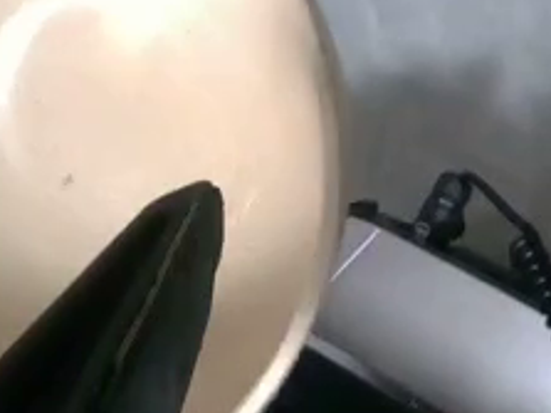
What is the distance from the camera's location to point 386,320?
0.510 metres

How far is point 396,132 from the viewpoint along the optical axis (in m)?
0.757

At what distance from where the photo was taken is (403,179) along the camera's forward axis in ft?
2.477

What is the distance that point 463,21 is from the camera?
28.23 inches

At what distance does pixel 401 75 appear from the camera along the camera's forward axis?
2.464ft

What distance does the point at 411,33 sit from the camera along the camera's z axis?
2.441 ft

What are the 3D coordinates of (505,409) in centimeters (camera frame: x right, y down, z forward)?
(13.8, 12.3, 47.1)

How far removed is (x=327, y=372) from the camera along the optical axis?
0.532 m

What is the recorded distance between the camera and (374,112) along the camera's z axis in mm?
767

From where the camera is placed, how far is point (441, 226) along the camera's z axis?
20.77 inches

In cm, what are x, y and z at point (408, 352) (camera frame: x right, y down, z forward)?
(8.4, 9.2, 50.3)

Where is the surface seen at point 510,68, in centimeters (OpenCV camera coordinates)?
(20.7, -12.4, 69.6)
